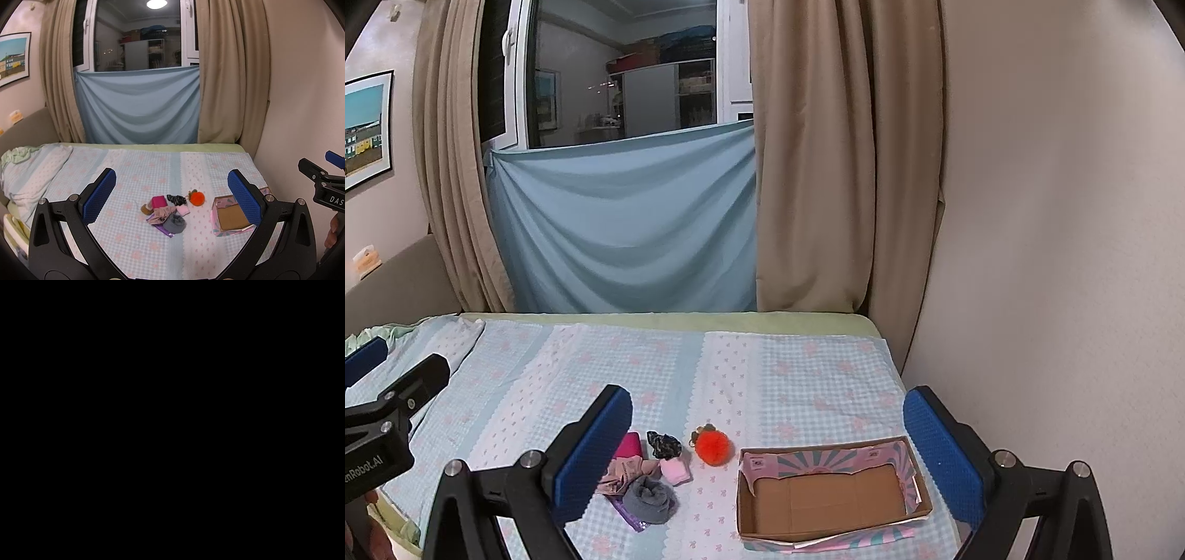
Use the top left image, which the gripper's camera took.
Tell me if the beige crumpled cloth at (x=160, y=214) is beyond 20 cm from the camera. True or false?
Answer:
True
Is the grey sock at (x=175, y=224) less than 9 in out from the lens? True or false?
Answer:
False
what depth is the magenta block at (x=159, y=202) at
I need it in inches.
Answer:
I'd estimate 24.1 in.
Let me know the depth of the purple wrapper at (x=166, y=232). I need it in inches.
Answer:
Around 19.7 in.
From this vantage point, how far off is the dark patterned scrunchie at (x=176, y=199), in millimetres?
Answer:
Close to 657 mm.
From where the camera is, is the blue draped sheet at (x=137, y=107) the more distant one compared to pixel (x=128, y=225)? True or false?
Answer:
True
